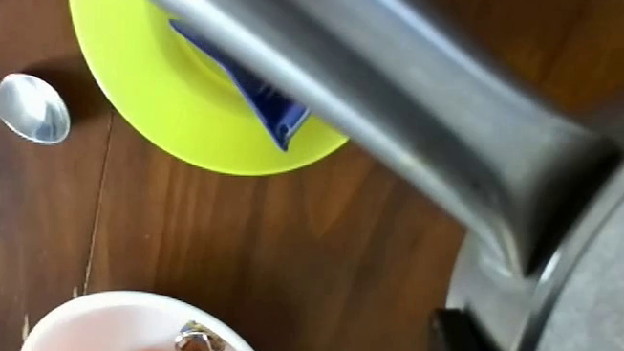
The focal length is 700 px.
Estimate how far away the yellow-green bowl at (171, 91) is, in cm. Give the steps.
True span ≈ 9.7 cm
Opposite edges: (71, 15), (291, 169)
Span in pixels = √((291 - 71)² + (169 - 15)²) = 269 px
Depth = focal length × true span / span in pixels = 700 × 9.7 / 269 = 25.2 cm
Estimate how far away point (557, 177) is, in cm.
12.9
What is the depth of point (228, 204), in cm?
33.2
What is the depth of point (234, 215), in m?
0.34
